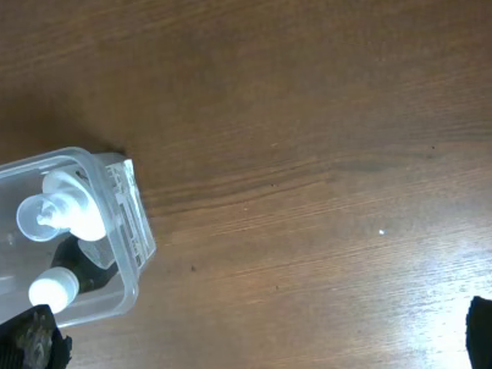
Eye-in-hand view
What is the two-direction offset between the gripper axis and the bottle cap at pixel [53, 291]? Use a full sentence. Aligning the claw with the bottle cap at pixel [53, 291] in the end effector's frame takes 14.3 centimetres left and 12.2 centimetres down.
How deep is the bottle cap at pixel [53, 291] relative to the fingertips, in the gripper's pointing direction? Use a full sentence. Depth-wise, along the approach, the bottle cap at pixel [53, 291] lies in front of the fingers by 15.6 centimetres.
